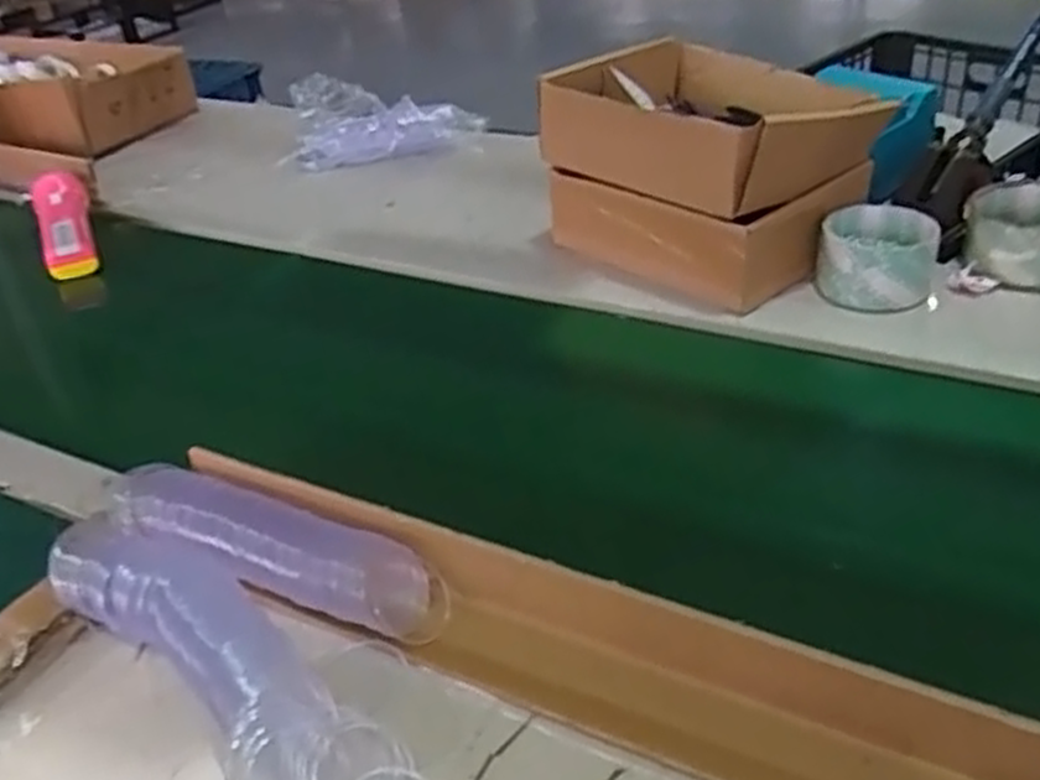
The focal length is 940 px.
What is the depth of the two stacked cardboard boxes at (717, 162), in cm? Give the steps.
Edges: (536, 97), (866, 196)
Physical size ≈ 28.8 cm
Size in pixels = √((866 - 536)² + (196 - 97)²) = 345 px
Distance from the camera = focal length × physical size / size in pixels = 940 × 28.8 / 345 = 78.5 cm
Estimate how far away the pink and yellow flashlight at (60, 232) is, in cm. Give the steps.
Edges: (53, 171), (76, 279)
Physical size ≈ 10.9 cm
Size in pixels = √((76 - 53)² + (279 - 171)²) = 110 px
Distance from the camera = focal length × physical size / size in pixels = 940 × 10.9 / 110 = 93.1 cm
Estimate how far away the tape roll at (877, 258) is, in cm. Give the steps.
Edges: (816, 258), (937, 258)
Physical size ≈ 9.3 cm
Size in pixels = 937 - 816 = 121 px
Distance from the camera = focal length × physical size / size in pixels = 940 × 9.3 / 121 = 72.2 cm
